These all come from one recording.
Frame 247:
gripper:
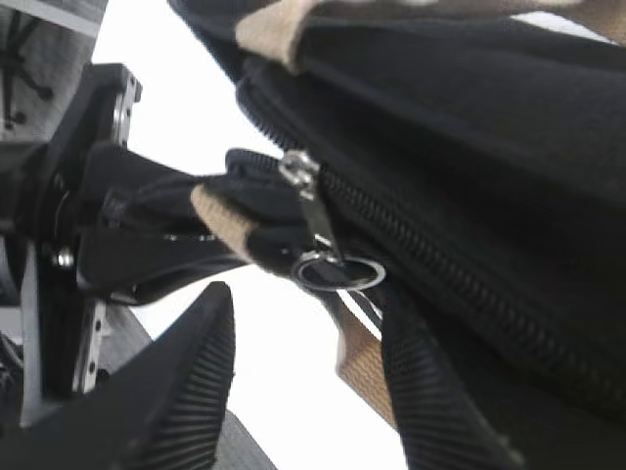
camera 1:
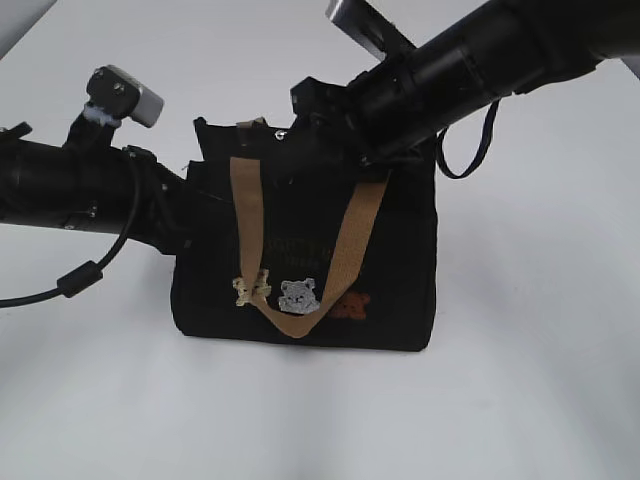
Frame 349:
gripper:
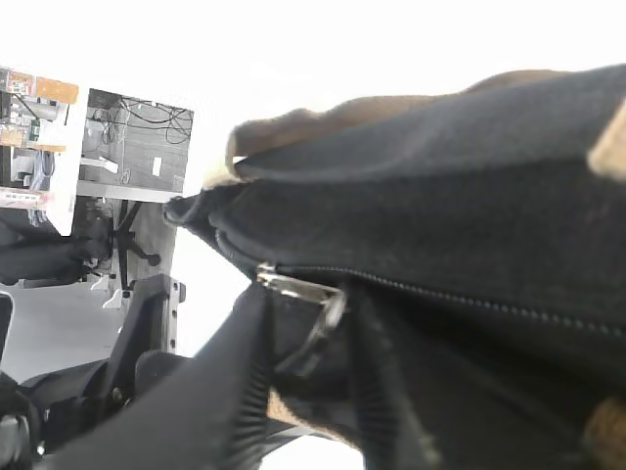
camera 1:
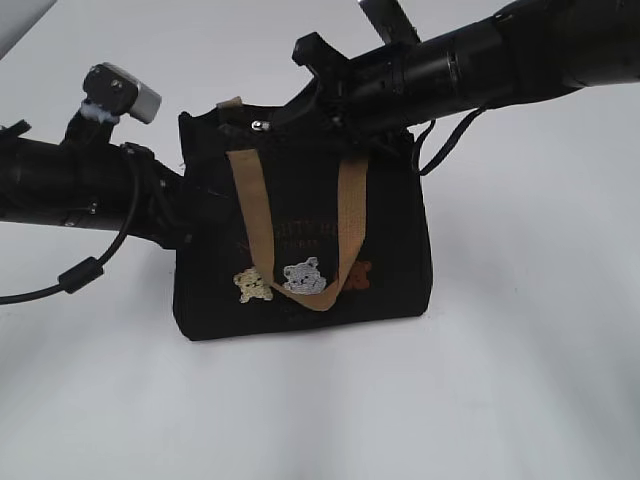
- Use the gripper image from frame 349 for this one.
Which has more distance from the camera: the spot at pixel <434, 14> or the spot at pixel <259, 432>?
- The spot at pixel <434, 14>
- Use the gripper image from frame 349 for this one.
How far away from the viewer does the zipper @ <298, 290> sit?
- Approximately 11.1 centimeters
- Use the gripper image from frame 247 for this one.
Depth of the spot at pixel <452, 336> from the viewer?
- Approximately 9.0 centimeters
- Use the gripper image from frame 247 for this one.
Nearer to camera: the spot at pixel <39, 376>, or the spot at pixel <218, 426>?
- The spot at pixel <218, 426>
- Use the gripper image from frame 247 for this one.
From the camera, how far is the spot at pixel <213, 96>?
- Approximately 40.8 centimeters
